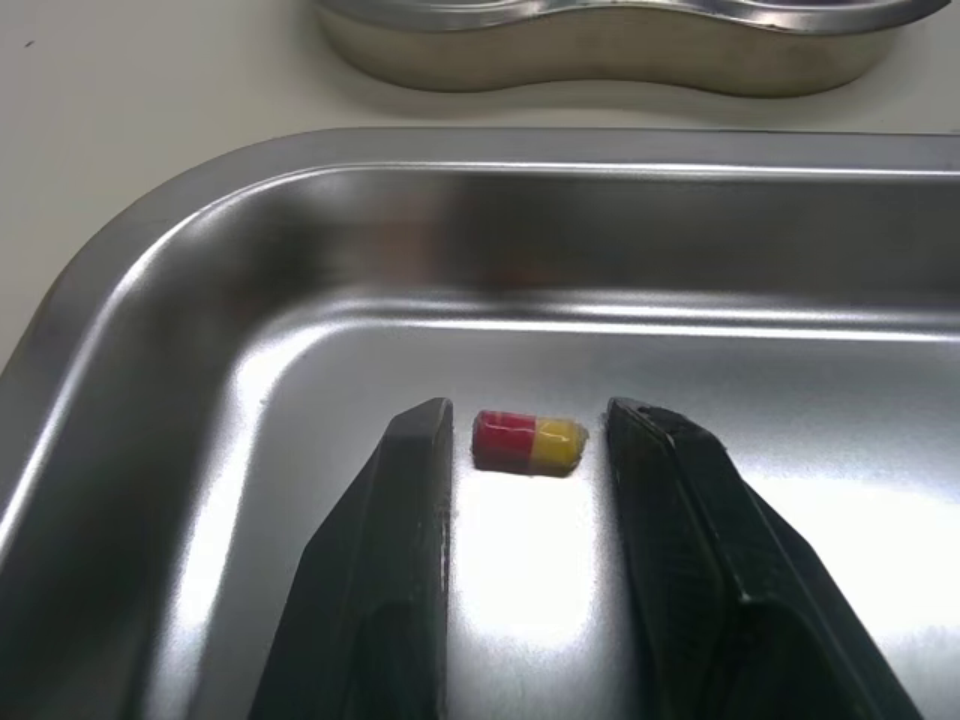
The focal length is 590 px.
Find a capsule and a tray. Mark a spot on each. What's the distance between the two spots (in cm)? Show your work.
Capsule: at (512, 443), depth ≈ 9.9 cm
Tray: at (218, 363), depth ≈ 10.7 cm
Gap in the image plane ≈ 5.5 cm
Depth gap = 10.7 - 9.9 = 0.8 cm
Total distance = sqrt(gap in the image plane^2 + depth gap^2) = sqrt(5.5^2 + 0.8^2) = 5.6 cm
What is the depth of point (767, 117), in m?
0.145
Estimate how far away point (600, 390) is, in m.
0.109
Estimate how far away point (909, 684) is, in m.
0.084
